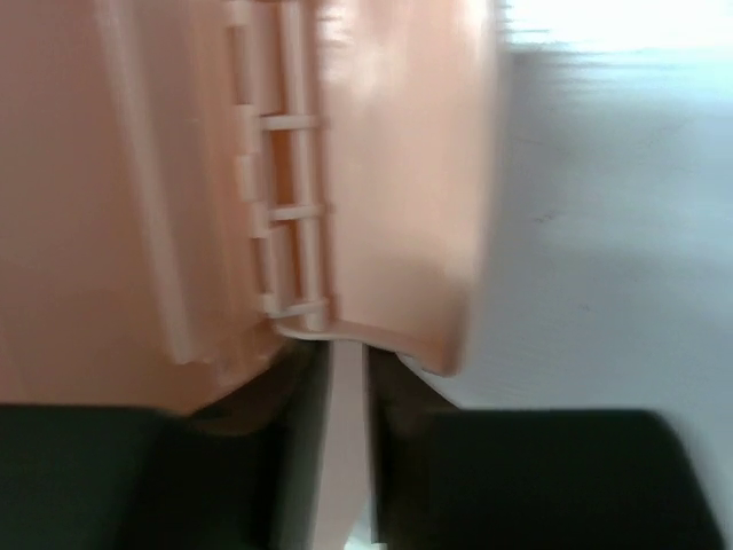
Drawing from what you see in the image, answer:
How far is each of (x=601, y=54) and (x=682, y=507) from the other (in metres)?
0.16

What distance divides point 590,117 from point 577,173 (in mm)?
20

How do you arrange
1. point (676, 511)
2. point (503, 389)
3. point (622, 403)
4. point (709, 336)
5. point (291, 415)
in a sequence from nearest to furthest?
point (676, 511), point (291, 415), point (709, 336), point (622, 403), point (503, 389)

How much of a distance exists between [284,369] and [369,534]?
0.24 meters

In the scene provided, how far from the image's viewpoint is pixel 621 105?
154 mm

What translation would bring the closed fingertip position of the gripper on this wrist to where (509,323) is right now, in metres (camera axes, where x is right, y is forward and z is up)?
(0.069, 0.049, -0.002)

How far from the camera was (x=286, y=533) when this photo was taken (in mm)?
76

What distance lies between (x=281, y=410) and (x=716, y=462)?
197 mm

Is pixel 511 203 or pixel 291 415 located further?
pixel 511 203

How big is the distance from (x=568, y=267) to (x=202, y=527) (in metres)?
0.17

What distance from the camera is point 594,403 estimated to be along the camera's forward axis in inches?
7.66

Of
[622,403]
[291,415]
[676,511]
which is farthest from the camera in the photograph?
[622,403]

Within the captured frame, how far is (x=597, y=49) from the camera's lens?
151 millimetres

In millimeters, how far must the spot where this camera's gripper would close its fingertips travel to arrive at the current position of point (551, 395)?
110

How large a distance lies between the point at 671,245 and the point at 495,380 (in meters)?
0.09

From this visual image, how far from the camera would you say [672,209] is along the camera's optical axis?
158mm

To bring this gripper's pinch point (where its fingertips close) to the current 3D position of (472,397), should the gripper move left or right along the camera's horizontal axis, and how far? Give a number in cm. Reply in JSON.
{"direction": "right", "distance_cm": 5.8}

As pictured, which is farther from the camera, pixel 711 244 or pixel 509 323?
pixel 509 323

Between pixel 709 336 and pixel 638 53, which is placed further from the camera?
pixel 709 336

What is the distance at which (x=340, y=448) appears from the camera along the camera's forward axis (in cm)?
27.2

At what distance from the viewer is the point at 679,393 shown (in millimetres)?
179

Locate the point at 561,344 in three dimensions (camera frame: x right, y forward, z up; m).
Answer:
(0.084, 0.192, -0.027)

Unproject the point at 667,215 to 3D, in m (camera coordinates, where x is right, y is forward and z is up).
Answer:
(0.108, 0.160, 0.024)

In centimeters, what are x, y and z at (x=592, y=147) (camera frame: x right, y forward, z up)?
(8.2, 16.2, 4.9)

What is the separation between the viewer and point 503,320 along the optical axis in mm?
199

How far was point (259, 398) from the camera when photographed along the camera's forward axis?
0.277 ft

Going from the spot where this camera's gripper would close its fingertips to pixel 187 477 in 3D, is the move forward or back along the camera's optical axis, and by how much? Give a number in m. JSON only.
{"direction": "back", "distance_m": 0.110}
